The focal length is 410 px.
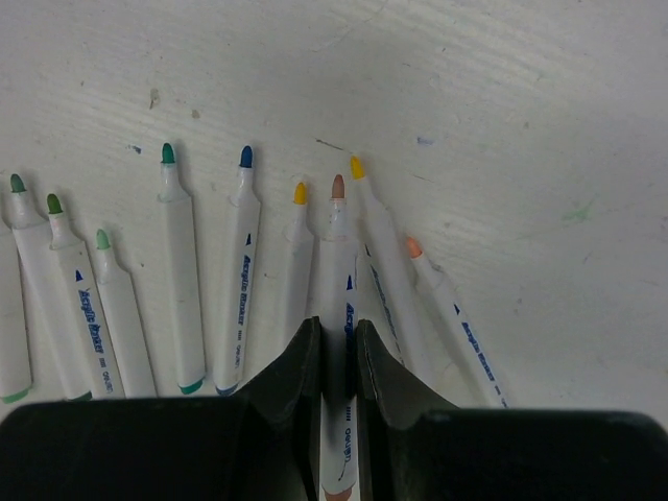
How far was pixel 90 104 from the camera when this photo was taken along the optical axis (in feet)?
0.473

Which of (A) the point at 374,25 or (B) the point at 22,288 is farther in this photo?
(B) the point at 22,288

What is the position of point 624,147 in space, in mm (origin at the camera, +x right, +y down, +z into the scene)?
(95, -37, 136)

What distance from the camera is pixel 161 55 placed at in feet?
0.445

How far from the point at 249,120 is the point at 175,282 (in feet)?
0.238

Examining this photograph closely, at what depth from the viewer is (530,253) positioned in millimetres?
154

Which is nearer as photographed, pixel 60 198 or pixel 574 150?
pixel 574 150

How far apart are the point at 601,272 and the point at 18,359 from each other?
261 millimetres

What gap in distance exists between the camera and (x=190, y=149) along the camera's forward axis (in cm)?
14.8

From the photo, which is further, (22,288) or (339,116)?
(22,288)

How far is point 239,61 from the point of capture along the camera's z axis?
13.4cm

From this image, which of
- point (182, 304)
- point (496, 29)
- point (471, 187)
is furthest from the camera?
point (182, 304)

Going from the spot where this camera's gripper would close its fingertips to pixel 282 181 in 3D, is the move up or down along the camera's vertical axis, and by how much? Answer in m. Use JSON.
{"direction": "up", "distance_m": 0.046}

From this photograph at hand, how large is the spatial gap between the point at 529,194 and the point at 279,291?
4.06 inches

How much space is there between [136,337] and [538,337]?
175 mm

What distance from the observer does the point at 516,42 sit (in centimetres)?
12.6

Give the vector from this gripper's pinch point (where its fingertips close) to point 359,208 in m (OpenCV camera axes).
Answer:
(0.008, -0.036, 0.001)

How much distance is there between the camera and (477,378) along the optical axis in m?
0.179

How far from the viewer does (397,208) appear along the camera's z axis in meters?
0.151

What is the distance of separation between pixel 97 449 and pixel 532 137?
0.145 metres

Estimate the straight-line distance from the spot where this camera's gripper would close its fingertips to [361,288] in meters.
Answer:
0.020

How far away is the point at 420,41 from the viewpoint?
128 millimetres

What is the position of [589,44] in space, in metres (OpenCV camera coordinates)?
(0.076, -0.065, 0.124)

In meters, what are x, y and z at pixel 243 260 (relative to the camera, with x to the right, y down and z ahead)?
(-0.039, 0.001, 0.161)

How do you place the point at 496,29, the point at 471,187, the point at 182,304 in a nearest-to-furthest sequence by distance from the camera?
the point at 496,29, the point at 471,187, the point at 182,304

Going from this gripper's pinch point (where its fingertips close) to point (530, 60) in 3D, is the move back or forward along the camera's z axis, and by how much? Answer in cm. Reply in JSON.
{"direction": "back", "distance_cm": 2.2}

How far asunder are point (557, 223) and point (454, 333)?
2.27 inches
